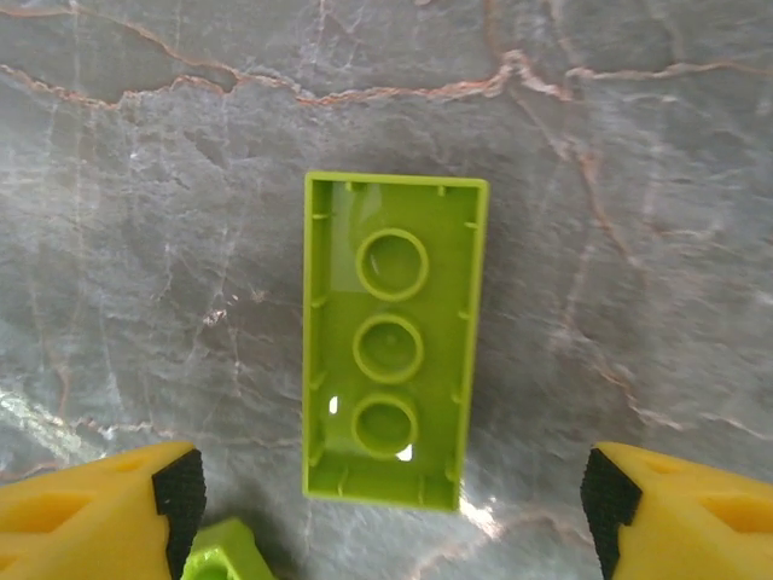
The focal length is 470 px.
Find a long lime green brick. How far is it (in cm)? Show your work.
Position in the image: (393, 248)
Edges: (383, 501), (398, 175)
Span in the image = sqrt((398 - 383)^2 + (501 - 175)^2) = 326 px
Actual span: about 6.3 cm
Distance = focal length * actual span / span in the image = 470 * 6.3 / 326 = 9.1 cm
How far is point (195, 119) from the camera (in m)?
0.097
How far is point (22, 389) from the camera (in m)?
0.115
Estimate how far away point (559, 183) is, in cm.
9.1
